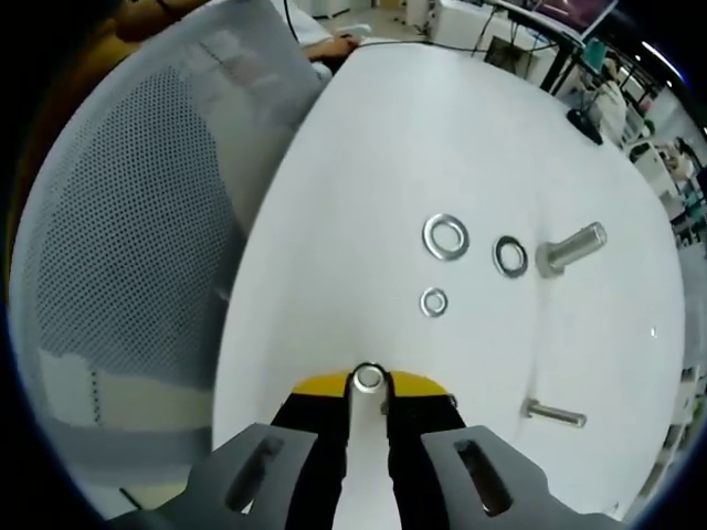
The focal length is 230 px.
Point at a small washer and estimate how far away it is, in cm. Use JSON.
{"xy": [434, 303], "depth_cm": 14.9}
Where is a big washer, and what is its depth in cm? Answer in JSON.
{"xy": [444, 235], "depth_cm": 16.2}
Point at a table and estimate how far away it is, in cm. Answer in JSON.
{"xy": [365, 133], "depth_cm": 19.1}
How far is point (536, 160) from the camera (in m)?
0.193
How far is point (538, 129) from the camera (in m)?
0.214
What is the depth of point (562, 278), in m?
0.154
